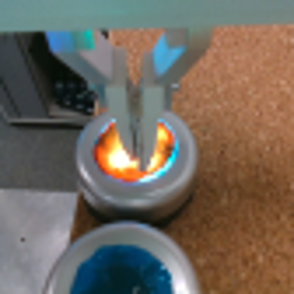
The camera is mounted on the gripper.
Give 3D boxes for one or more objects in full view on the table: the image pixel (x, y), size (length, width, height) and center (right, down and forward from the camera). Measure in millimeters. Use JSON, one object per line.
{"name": "silver round container", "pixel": [117, 201], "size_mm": [63, 56, 38], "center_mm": [-5, 16, 206]}

